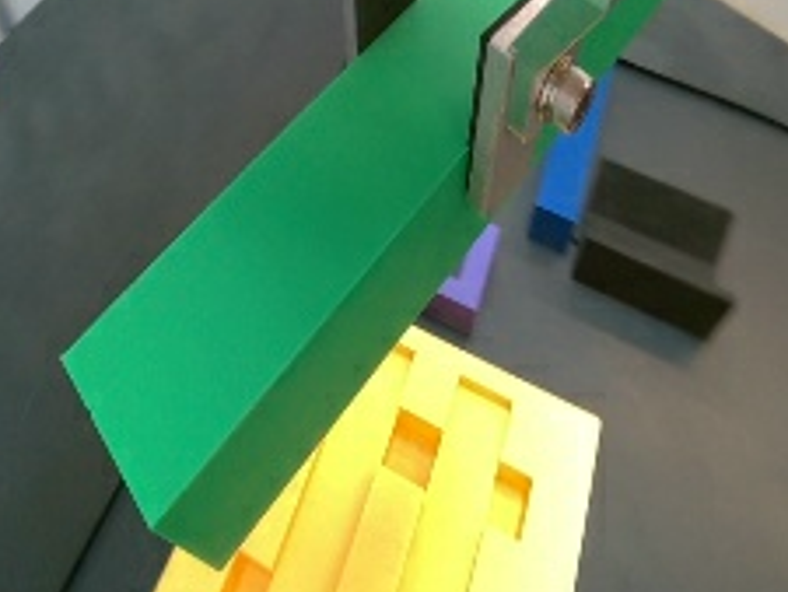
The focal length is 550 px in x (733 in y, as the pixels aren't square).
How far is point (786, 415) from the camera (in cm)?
43.3
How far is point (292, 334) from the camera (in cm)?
12.1
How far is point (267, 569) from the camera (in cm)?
33.3
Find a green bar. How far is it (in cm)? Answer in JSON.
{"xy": [246, 341], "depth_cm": 12.0}
